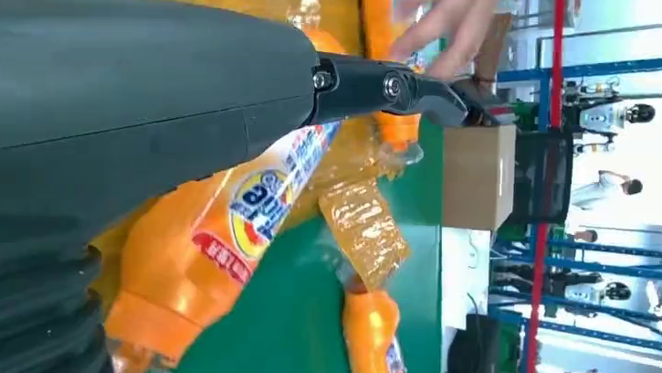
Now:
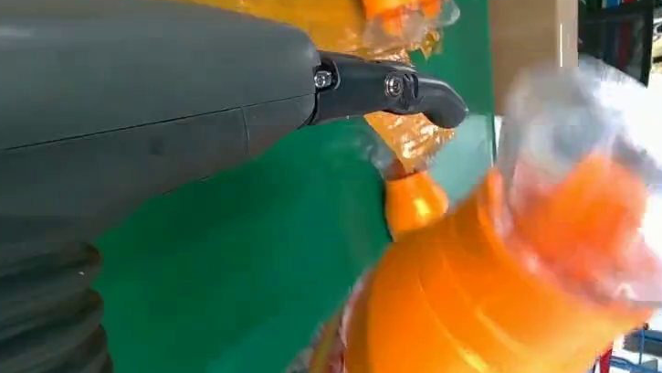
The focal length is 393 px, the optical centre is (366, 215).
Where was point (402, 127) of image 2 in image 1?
[364, 250]
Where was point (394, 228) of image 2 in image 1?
[348, 335]
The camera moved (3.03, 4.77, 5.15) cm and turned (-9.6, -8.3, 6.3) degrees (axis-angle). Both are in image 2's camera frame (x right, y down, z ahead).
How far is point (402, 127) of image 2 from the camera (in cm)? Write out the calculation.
In image 1: (364, 250)
Lens distortion: small
Corrected for the turn = (364, 250) rotated by (9.6, 8.3, -6.3) degrees = (422, 181)
Disparity in y = 181 - 127 = 54 px
Pixels from centre = 181 - 215 = -34 px
Depth = (focal length × move down - pixels from centre × move ahead) / disparity = (393 × 4.77 - (-34) × 5.15) / 54 = (1874.61 - (-175.1)) / 54 = 2049.71 / 54 = 38.0 cm
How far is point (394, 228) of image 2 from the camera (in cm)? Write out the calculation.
In image 1: (348, 335)
Lens distortion: small
Corrected for the turn = (348, 335) rotated by (9.6, 8.3, -6.3) degrees = (414, 265)
Disparity in y = 265 - 228 = 37 px
Pixels from centre = 265 - 215 = 50 px
Depth = (focal length × move down - pixels from centre × move ahead) / disparity = (393 × 4.77 - 50 × 5.15) / 37 = (1874.61 - 257.5) / 37 = 1617.11 / 37 = 43.7 cm
